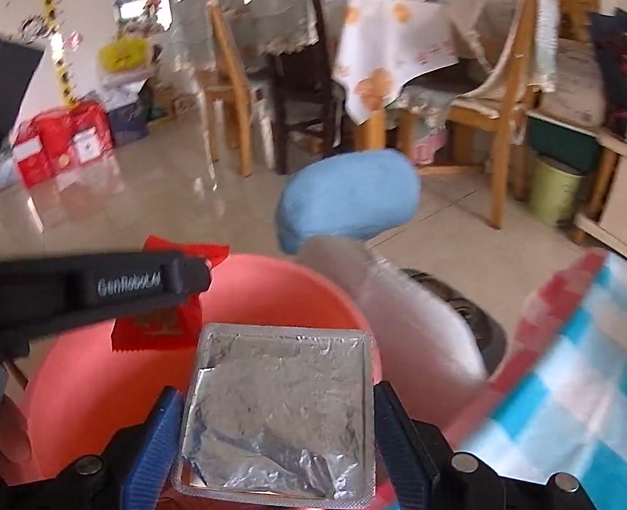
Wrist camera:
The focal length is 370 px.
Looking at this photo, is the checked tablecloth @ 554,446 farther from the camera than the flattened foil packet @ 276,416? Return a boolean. True
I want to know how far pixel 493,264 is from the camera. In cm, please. 109.9
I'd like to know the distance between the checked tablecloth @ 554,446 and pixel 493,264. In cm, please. 101.8
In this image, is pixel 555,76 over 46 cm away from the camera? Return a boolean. True
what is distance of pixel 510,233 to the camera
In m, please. 1.234
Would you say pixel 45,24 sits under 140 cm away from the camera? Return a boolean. False
